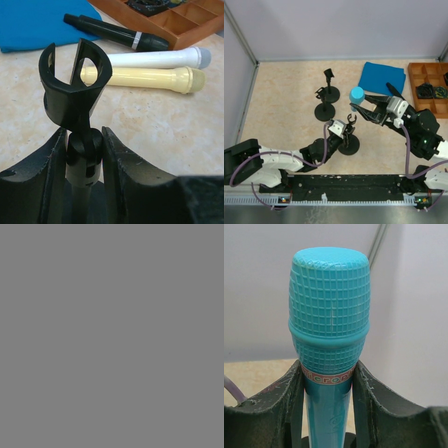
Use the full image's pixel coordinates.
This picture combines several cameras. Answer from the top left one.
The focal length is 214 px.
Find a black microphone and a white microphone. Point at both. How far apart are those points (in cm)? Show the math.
Black microphone: pixel (118, 32), depth ≈ 45.1 cm
White microphone: pixel (158, 60), depth ≈ 41.1 cm
Offset in the image plane ≈ 9.7 cm
Depth offset = 45.1 - 41.1 = 4.0 cm
Straight-line distance = √(offset in the image plane² + depth offset²) = √(9.7² + 4.0²) = 10.5 cm
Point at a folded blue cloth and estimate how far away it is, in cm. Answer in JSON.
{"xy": [34, 18], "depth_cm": 48.4}
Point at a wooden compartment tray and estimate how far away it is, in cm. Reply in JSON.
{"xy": [212, 21], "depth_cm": 49.8}
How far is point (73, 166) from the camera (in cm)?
13.5
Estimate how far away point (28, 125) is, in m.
0.332
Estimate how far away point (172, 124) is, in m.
0.353
